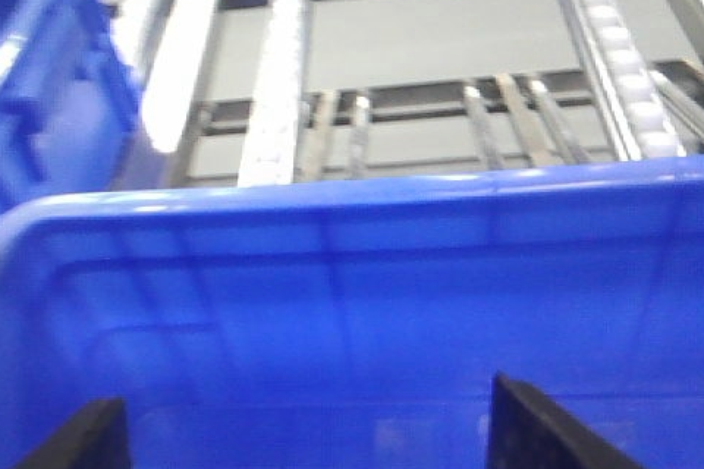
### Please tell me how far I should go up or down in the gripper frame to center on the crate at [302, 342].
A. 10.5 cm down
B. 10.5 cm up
A

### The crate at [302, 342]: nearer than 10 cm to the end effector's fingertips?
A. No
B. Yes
A

